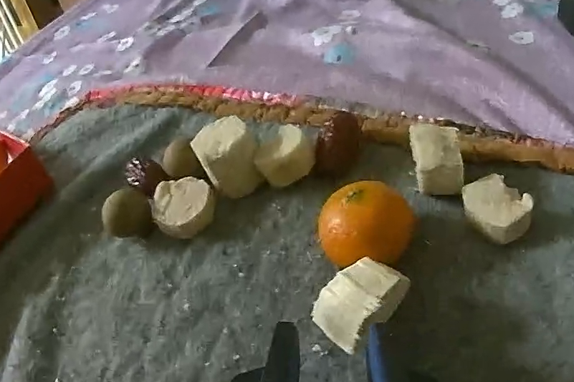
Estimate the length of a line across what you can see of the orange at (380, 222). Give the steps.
Actual size: about 3.3 cm
Endpoints: (318, 226), (415, 220)
Size in pixels = sqrt((415 - 318)^2 + (226 - 220)^2) = 97 px
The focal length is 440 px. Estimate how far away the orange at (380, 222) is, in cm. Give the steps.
Distance from the camera = focal length * actual size / size in pixels = 440 * 3.3 / 97 = 15.0 cm
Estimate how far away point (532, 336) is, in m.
0.131
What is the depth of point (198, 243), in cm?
18.0
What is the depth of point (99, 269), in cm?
17.9
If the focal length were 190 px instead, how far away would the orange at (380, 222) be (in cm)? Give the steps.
Distance from the camera = focal length * actual size / size in pixels = 190 * 3.3 / 97 = 6.5 cm
